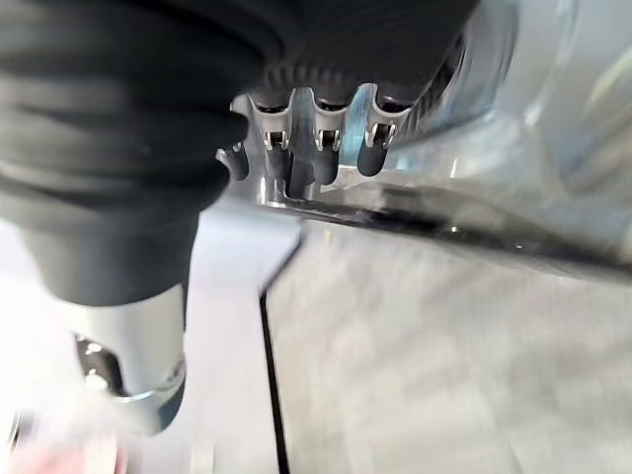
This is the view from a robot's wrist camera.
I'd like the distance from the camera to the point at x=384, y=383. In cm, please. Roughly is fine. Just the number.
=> 88
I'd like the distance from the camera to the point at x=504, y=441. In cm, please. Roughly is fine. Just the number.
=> 61
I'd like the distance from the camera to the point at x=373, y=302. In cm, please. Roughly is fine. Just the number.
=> 94
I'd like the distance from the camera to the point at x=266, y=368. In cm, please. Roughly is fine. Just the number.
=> 137
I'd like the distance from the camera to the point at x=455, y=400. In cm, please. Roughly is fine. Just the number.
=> 70
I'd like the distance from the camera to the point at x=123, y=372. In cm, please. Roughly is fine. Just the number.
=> 7
